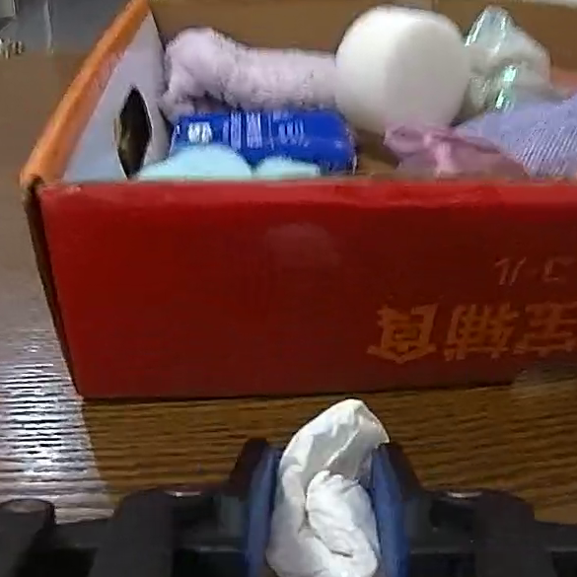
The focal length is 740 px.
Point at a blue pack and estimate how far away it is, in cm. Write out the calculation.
Pixel: (260, 132)
Endpoints: (170, 141), (354, 141)
Apparent span = 354 - 170 = 184 px
Real span ≈ 7.7 cm
Depth = focal length · real span / apparent span = 740 · 7.7 / 184 = 31.0 cm
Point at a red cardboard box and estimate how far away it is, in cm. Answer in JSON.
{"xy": [477, 292], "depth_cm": 19.5}
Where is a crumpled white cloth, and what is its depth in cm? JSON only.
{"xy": [331, 518], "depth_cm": 12.9}
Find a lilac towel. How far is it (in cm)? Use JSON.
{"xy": [247, 70], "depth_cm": 32.7}
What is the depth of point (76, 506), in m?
0.176
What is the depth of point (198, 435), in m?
0.199
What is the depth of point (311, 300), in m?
0.191
